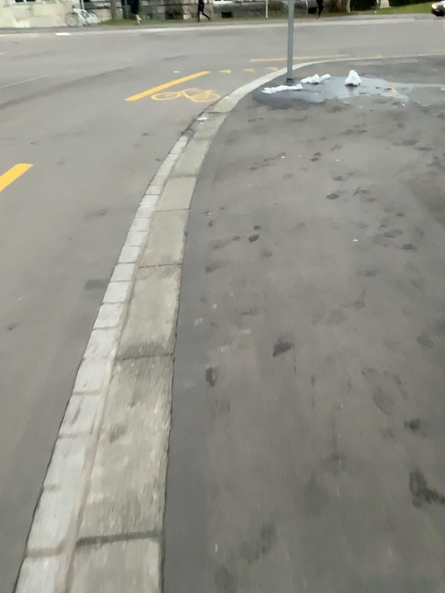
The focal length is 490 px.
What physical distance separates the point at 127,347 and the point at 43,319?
1.72 ft

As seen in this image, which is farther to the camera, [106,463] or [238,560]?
[106,463]

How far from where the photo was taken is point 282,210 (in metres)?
3.33

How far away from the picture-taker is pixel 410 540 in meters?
1.35

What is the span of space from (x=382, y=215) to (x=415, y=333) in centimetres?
130

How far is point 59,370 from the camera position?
208 cm

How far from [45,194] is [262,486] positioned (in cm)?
309

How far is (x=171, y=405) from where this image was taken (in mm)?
1837

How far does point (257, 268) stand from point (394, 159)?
7.36 feet

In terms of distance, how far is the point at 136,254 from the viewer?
2926 millimetres

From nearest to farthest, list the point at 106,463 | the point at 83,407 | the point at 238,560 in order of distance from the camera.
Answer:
the point at 238,560
the point at 106,463
the point at 83,407

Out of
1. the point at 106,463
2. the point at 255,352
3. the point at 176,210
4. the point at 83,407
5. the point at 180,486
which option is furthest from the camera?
the point at 176,210

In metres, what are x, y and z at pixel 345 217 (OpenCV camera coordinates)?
(0.80, -0.52, 3.19)

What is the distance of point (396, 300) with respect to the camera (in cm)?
234

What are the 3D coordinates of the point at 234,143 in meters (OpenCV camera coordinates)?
(0.11, -1.49, 4.75)

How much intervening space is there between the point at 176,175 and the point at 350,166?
1.45m

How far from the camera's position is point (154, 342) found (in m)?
2.15

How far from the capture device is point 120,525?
4.72 ft

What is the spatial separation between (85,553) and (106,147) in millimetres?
4155

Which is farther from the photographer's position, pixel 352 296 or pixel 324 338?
pixel 352 296

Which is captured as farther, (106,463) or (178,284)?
(178,284)

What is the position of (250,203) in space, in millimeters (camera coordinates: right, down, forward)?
(197, -659, 3461)

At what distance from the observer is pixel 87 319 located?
2.39m
